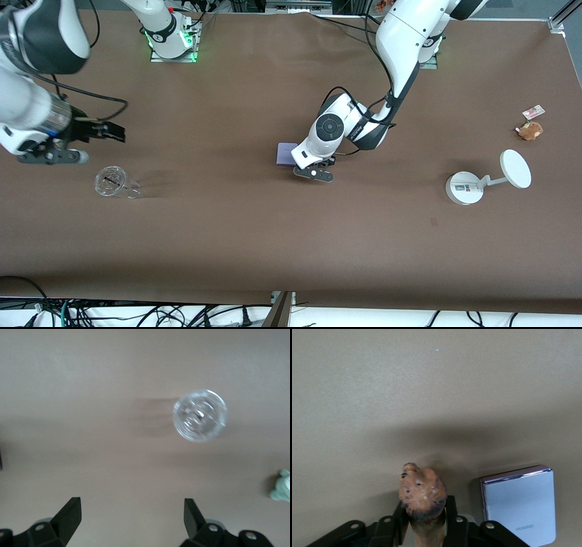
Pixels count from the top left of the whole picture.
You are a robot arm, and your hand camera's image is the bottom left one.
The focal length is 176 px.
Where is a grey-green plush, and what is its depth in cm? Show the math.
Pixel: (282, 485)
Edges: (279, 470), (279, 500)
Size in pixels = 500 − 470 = 30 px
Actual size ≈ 8.7 cm
Distance = focal length × actual size ÷ size in pixels = 176 × 8.7 ÷ 30 = 51.0 cm
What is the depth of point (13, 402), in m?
0.462
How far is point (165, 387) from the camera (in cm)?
45.1
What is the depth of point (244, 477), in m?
0.520
